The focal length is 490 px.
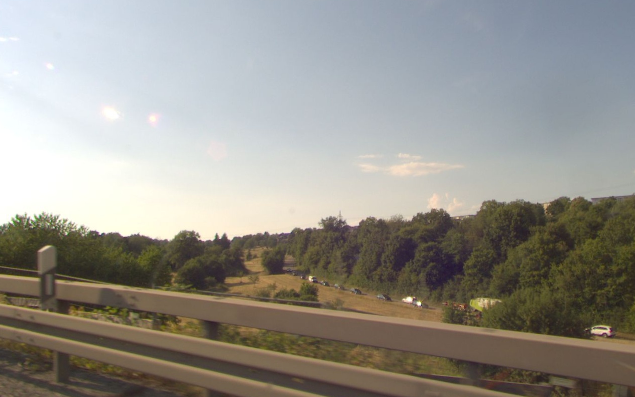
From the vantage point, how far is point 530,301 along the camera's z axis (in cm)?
4056

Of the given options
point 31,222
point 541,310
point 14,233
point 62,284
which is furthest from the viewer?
point 31,222

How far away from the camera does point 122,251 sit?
6438cm

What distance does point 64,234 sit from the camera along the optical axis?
59135 mm

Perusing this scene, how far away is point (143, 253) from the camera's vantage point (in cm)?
5883

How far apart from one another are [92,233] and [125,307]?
39.2 feet

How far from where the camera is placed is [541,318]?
39.8 meters

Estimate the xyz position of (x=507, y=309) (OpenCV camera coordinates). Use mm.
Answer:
(16547, 9320, 41998)

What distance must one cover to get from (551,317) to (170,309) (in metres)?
41.1

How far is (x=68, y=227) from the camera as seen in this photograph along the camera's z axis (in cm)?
5951

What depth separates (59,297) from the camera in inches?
185

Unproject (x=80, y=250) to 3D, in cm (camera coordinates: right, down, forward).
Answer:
(-2560, 542, 5462)

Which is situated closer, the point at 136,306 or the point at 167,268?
the point at 136,306

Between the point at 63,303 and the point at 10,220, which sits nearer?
the point at 63,303

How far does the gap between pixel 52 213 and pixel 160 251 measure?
13.0m

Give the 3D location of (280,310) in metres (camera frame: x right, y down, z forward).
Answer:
(-5.04, 14.79, 67.44)

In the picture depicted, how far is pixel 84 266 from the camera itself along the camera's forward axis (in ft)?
177

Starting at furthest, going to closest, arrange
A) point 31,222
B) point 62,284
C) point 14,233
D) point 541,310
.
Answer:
point 31,222, point 14,233, point 541,310, point 62,284

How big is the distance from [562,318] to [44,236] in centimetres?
5235

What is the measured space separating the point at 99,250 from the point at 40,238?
7049 millimetres

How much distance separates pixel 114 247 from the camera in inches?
2482

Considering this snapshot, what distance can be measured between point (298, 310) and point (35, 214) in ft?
110
